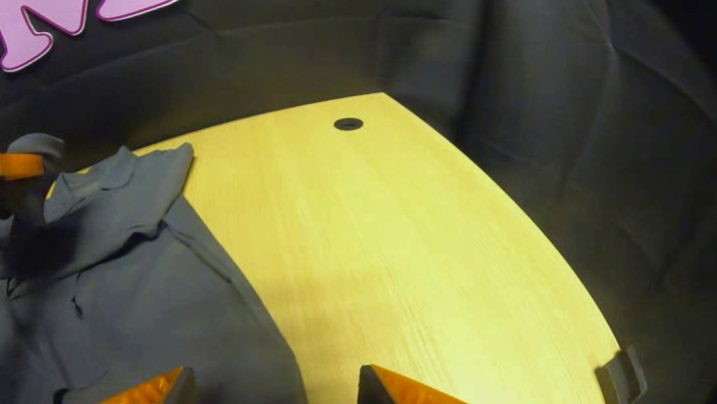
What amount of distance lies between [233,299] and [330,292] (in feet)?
0.334

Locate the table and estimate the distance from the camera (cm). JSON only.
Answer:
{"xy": [427, 270], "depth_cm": 33.8}

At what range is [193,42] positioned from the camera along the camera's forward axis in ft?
1.490

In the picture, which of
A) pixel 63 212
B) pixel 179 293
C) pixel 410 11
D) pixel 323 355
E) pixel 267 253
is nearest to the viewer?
pixel 323 355

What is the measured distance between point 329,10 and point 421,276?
54.6 centimetres

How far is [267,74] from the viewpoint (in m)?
0.587

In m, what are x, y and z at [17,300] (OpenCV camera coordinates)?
(-0.493, 0.154, 0.250)

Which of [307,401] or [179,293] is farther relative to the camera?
[179,293]

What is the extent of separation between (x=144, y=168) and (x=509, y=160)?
0.774 metres

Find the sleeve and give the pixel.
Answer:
(26, 205)

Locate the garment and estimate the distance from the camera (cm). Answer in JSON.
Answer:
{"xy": [126, 310], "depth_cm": 27.2}

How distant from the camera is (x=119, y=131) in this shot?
51.7 centimetres

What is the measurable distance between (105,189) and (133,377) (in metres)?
0.436

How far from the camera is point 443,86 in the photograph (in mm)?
733

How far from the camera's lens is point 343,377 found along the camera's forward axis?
0.792 feet

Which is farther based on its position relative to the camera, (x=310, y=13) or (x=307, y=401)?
(x=310, y=13)

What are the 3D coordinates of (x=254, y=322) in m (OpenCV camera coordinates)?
(-0.096, 0.131, 0.278)

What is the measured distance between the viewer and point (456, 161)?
50.3 centimetres

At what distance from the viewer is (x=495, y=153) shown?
711 mm

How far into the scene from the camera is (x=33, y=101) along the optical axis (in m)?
0.340
